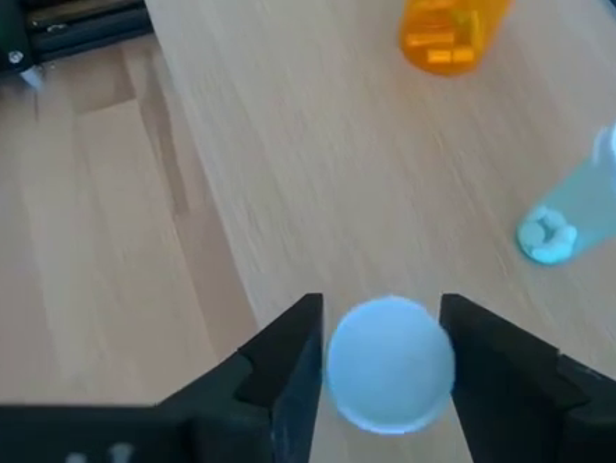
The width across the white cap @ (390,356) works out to 25 mm.
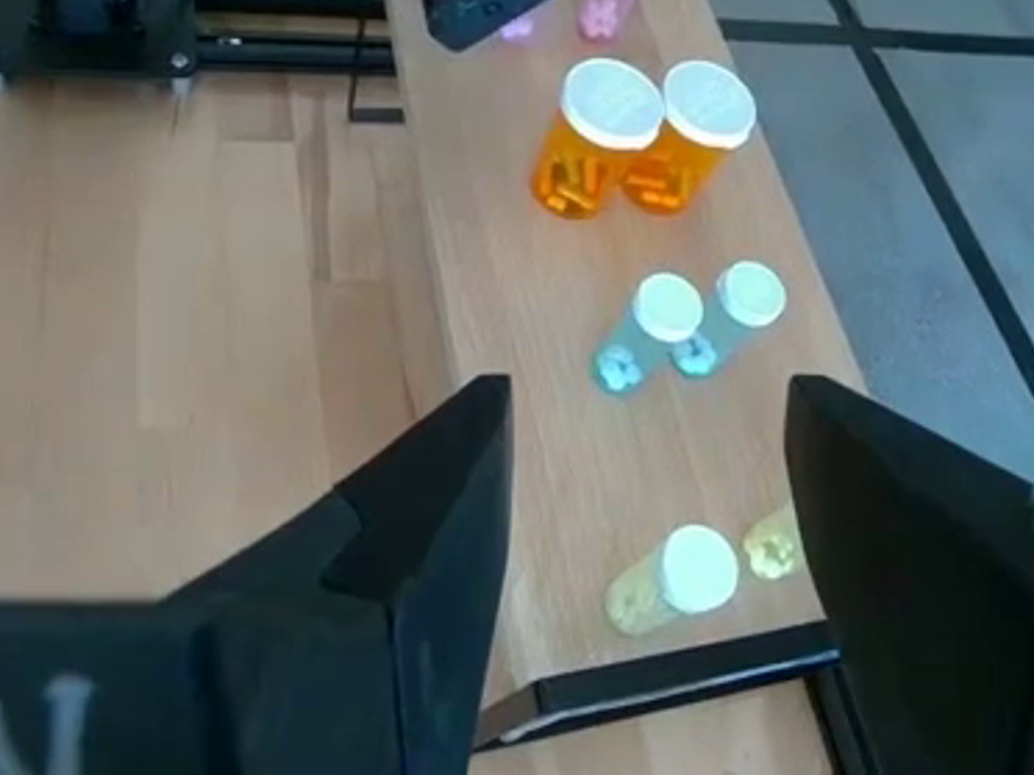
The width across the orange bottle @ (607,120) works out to 39 mm.
